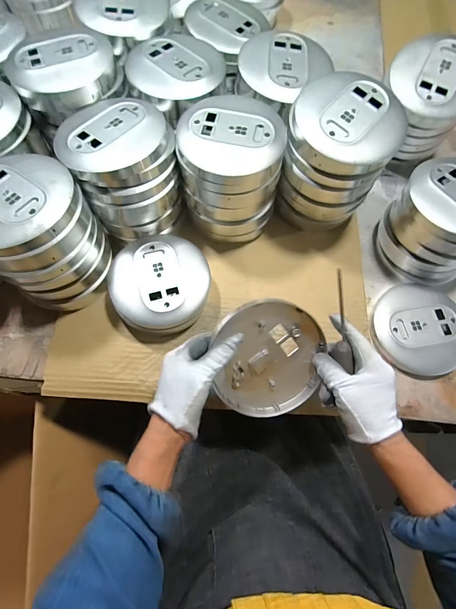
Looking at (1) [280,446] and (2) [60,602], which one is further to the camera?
(1) [280,446]

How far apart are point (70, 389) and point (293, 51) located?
55.8 cm

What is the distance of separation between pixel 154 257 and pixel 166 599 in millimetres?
391

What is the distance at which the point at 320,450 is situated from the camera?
0.49 metres

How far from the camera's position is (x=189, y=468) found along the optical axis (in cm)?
43.2

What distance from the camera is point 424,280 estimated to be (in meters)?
0.49

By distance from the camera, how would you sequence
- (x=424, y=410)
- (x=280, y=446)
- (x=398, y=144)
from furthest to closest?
(x=280, y=446) → (x=424, y=410) → (x=398, y=144)

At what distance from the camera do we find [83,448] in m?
0.52

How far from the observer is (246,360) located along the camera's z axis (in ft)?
1.24

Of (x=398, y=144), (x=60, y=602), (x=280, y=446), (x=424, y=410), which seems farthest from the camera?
(x=280, y=446)

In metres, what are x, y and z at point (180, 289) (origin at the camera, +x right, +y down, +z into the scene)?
(-0.063, -0.020, 0.431)

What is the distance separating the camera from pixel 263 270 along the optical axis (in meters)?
0.50

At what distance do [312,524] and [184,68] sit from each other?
24.23 inches

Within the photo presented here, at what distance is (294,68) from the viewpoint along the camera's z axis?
1.459 feet

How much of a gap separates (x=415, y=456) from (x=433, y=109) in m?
0.46

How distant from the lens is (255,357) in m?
0.38

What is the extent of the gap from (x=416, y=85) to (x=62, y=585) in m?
0.70

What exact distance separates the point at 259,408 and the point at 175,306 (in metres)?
0.17

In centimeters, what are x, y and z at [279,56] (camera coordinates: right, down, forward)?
(7.2, -34.3, 44.8)

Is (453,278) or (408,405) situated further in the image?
(453,278)

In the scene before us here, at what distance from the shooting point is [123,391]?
17.13 inches

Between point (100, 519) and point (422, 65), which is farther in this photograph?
point (422, 65)

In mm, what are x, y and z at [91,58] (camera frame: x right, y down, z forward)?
(-174, -313, 411)
